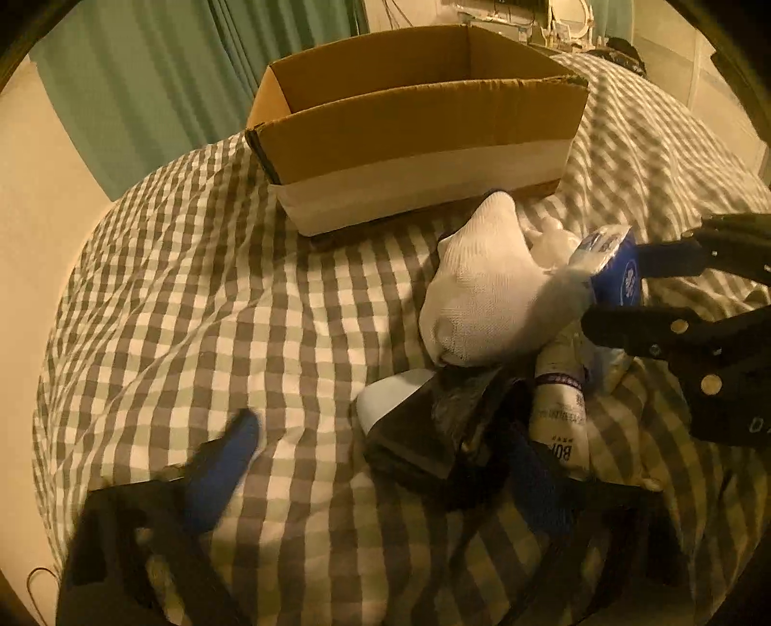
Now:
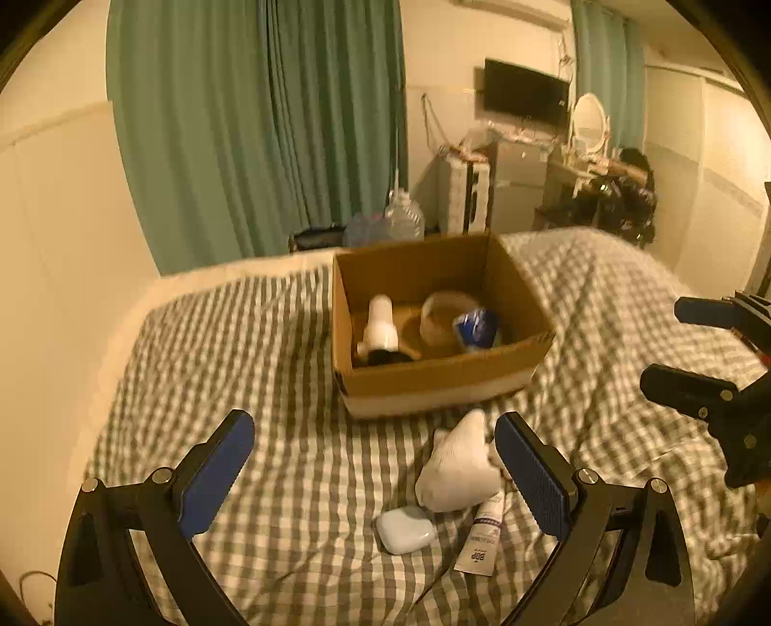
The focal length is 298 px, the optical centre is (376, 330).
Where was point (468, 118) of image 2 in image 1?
[434, 5]
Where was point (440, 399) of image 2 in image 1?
[437, 179]
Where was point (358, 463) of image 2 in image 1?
[319, 306]
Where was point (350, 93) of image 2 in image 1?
out of view
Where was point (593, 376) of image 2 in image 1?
[642, 180]
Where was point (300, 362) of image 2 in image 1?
[239, 201]
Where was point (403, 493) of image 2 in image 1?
[400, 348]
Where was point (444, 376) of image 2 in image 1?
[436, 122]
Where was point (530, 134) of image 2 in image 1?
[505, 16]
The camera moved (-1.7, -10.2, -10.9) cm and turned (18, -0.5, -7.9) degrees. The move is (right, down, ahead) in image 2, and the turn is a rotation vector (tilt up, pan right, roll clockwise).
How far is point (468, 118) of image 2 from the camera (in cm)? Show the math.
In image 1: (434, 5)
Lens distortion: too large to triangulate
Depth: about 158.8 cm
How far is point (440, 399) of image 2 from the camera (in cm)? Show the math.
In image 1: (437, 179)
Lens distortion: too large to triangulate
Depth: about 29.2 cm
